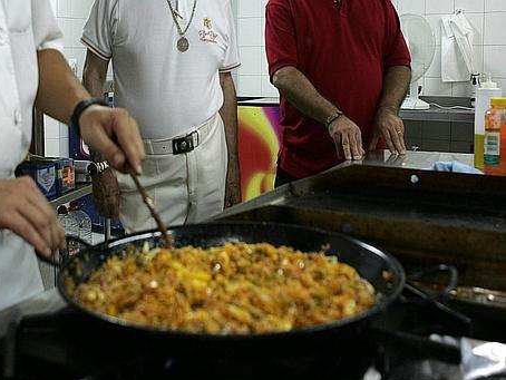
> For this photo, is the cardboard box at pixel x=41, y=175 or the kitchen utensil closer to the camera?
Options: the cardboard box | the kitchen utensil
the kitchen utensil
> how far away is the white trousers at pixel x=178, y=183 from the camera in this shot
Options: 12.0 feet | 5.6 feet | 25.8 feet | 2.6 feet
12.0 feet
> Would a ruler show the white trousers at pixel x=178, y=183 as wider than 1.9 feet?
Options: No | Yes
No
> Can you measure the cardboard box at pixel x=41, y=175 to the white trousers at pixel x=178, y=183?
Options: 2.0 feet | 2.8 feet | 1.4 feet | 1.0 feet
1.4 feet
